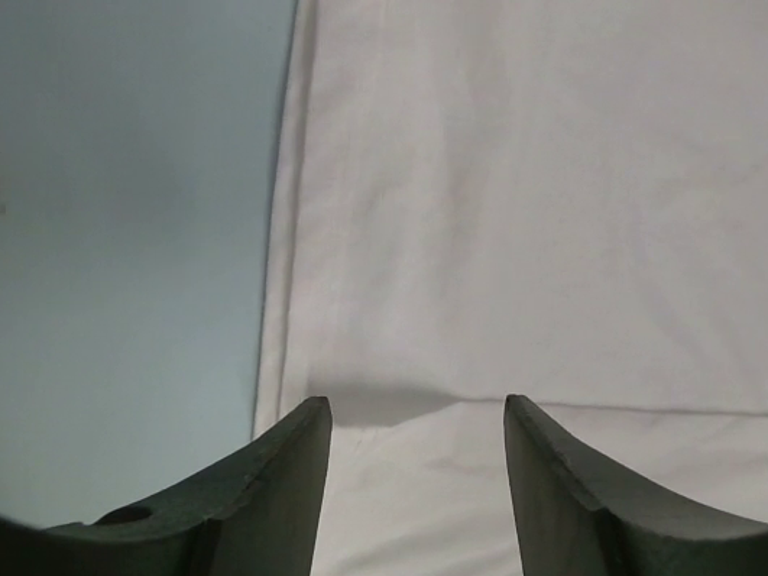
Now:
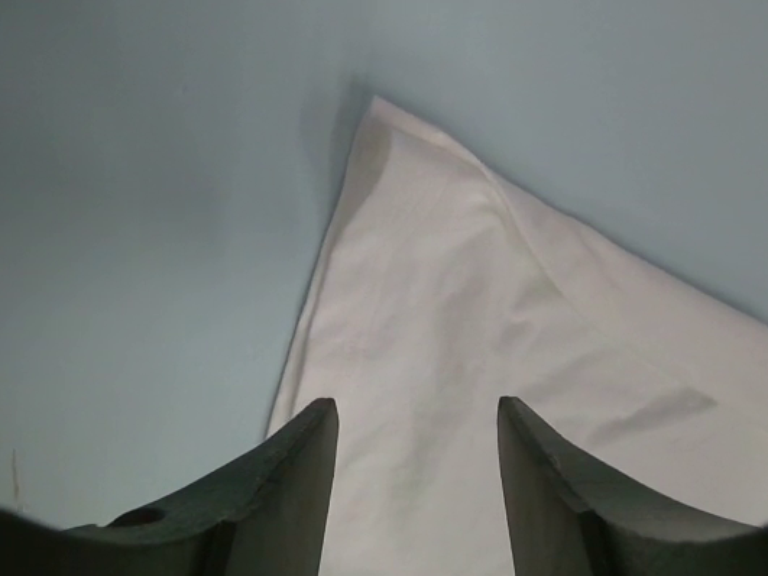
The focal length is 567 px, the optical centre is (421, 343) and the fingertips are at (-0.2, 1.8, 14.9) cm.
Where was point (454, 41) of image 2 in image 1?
out of view
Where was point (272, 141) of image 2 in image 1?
out of view
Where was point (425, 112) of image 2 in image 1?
out of view
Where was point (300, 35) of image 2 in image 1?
out of view
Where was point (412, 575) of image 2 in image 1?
[457, 369]
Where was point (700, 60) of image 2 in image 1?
out of view
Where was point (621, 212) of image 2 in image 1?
out of view
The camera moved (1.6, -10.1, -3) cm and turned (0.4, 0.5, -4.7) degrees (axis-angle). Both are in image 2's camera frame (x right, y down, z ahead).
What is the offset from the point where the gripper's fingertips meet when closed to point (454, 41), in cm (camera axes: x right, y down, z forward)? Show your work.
In image 1: out of view, so can't triangulate
Depth by eye ≈ 17.8 cm
Right of the camera = (x - centre x) × depth / focal length = (454 - 421) × 17.8 / 567 = 1.0 cm
Down from the camera = (y - centre y) × depth / focal length = (41 - 343) × 17.8 / 567 = -9.5 cm
Offset = (right, down, depth) - fingertips = (1.0, -9.5, 17.8) - (-0.2, 1.8, 14.9) = (1.2, -11.3, 2.9) cm
Between the fingers? no
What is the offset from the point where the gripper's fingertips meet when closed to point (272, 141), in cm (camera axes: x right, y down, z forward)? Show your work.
In image 1: out of view, so can't triangulate
Depth by eye ≈ 17.0 cm
Right of the camera = (x - centre x) × depth / focal length = (272 - 421) × 17.0 / 567 = -4.5 cm
Down from the camera = (y - centre y) × depth / focal length = (141 - 343) × 17.0 / 567 = -6.1 cm
Offset = (right, down, depth) - fingertips = (-4.5, -6.1, 17.0) - (-0.2, 1.8, 14.9) = (-4.3, -7.9, 2.1) cm
Between the fingers? no
